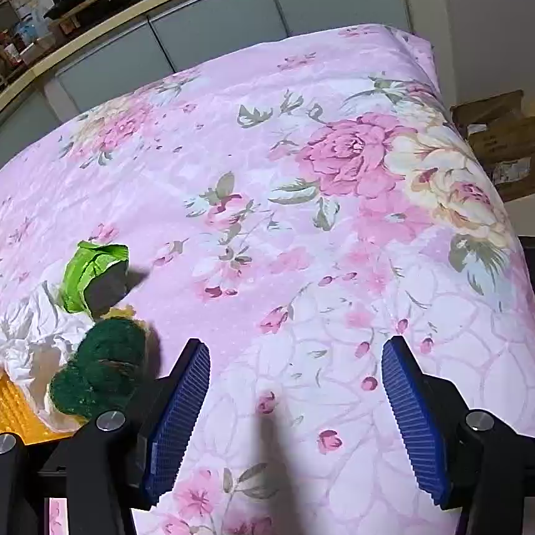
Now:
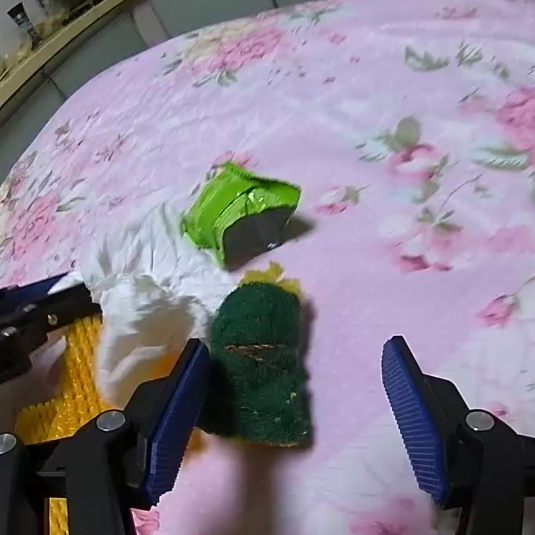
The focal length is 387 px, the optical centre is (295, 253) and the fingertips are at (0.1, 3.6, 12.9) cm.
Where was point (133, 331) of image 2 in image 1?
[32, 378]
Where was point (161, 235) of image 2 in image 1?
[45, 303]
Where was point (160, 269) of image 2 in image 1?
[44, 328]
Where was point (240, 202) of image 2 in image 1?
[90, 268]
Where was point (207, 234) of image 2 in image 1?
[75, 297]
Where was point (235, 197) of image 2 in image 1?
[87, 265]
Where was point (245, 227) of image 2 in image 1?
[99, 285]
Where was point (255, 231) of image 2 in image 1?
[108, 286]
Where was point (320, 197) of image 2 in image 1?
[156, 252]
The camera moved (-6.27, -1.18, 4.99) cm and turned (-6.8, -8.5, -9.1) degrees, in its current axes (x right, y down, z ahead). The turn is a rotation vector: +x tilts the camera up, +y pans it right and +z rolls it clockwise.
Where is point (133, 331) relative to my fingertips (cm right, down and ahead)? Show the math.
Same point in image 1: (32, 378)
Lens distortion: too large to triangulate
Estimated depth ≈ 12.5 cm
Right of the camera ≈ -5.7 cm
Down from the camera ≈ 2.7 cm
From the fingertips = (right, down, depth) - fingertips = (-5.7, 2.7, 12.5) - (0.1, 3.6, 12.9) = (-5.8, -0.9, -0.4) cm
Between the fingers? no
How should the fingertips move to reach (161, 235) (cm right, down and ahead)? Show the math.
Same point in image 1: (45, 303)
Lens distortion: too large to triangulate
Estimated depth ≈ 20.0 cm
Right of the camera ≈ -7.3 cm
Down from the camera ≈ -0.9 cm
From the fingertips = (right, down, depth) - fingertips = (-7.3, -0.9, 20.0) - (0.1, 3.6, 12.9) = (-7.4, -4.5, 7.1) cm
Between the fingers? no
